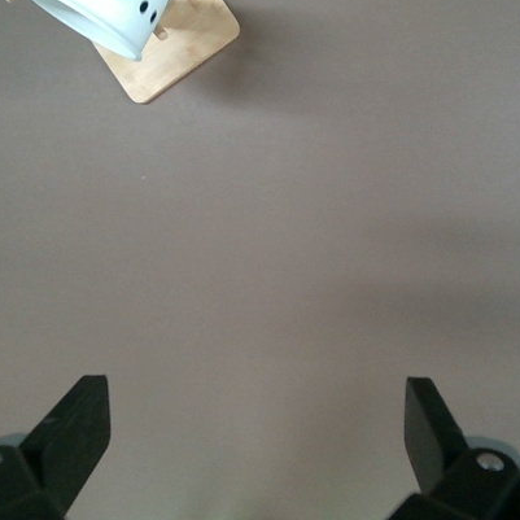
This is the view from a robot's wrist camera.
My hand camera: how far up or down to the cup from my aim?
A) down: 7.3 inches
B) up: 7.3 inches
B
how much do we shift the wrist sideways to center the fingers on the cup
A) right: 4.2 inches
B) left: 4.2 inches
B
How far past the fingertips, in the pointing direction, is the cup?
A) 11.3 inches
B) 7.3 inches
B
